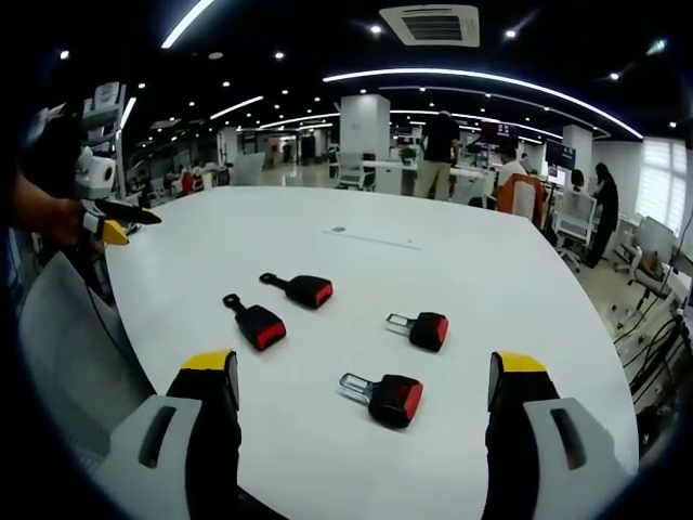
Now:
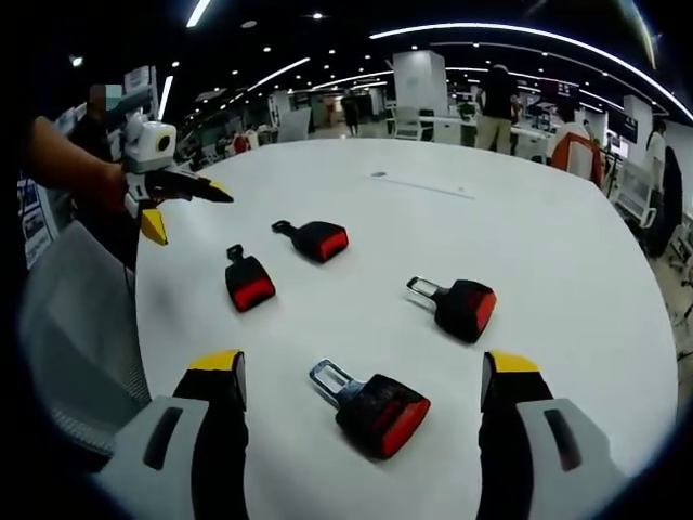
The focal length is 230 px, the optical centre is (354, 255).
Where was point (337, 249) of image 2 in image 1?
[325, 297]
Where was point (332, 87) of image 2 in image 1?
[279, 127]
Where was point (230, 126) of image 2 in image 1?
[178, 159]
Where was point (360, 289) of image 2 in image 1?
[351, 326]
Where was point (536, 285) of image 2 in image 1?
[475, 310]
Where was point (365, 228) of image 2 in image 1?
[339, 279]
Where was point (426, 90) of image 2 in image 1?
[369, 133]
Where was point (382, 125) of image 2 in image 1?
[324, 167]
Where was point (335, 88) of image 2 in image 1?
[281, 128]
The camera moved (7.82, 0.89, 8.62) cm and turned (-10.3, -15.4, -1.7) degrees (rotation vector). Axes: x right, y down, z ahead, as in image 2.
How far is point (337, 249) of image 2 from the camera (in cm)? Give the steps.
Match in image 1: (325, 297)
Lens distortion: small
Corrected for the turn = (325, 297) rotated by (10.3, 15.4, 1.7) degrees = (387, 255)
Parallax in x = 387 - 337 = 50 px
Pixels from centre = 387 - 354 = 33 px
Depth = (focal length × move right - pixels from centre × move ahead) / parallax = (230 × 7.82 - 33 × 8.62) / 50 = (1798.6 - 284.46) / 50 = 1514.14 / 50 = 30.3 cm
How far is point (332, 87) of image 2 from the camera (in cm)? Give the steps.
Match in image 1: (279, 127)
Lens distortion: too large to triangulate
Depth ≈ 554.8 cm
